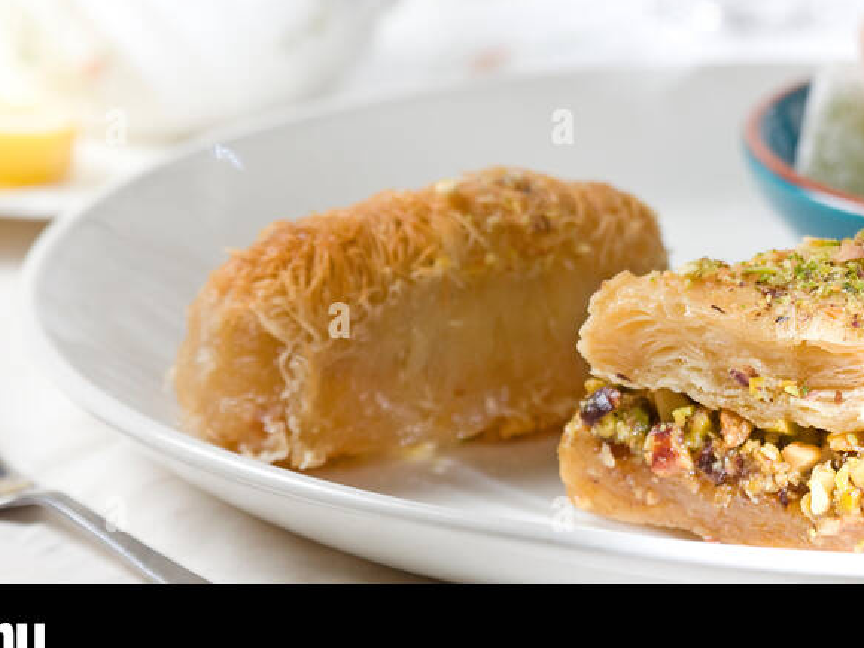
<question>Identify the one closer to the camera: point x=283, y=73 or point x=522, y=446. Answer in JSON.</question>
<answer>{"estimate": "point x=522, y=446"}</answer>
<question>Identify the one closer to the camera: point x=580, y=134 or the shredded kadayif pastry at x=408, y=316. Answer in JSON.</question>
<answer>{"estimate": "shredded kadayif pastry at x=408, y=316"}</answer>
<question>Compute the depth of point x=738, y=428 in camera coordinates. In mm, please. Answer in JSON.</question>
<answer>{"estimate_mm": 454}</answer>
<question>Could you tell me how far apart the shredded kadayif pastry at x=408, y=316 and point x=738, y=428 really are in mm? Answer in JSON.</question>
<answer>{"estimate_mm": 57}</answer>
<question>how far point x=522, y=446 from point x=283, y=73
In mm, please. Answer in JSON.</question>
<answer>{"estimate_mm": 147}</answer>
